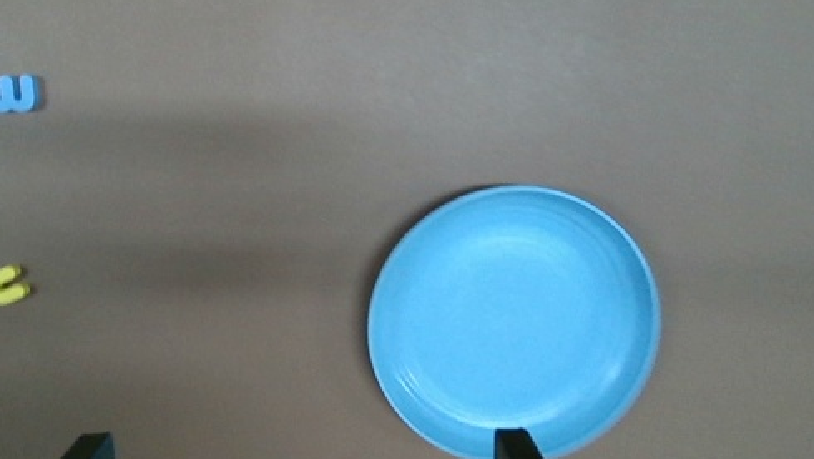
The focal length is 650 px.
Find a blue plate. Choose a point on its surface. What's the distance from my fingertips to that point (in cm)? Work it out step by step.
Where the fingertips would meet: at (306, 439), depth ≈ 16.4 cm
Blue plate: at (514, 318), depth ≈ 45.3 cm
Ahead = object depth - fingertip depth = 45.3 - 16.4 = 28.9 cm
Right of the fingertips ≈ 12.7 cm
Down from the fingertips ≈ 2.0 cm
Distance = √(ahead² + right² + down²) = √(28.9² + 12.7² + 2.0²) = 31.6 cm
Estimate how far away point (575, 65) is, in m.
0.428
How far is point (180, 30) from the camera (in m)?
0.424
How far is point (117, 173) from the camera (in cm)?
43.9
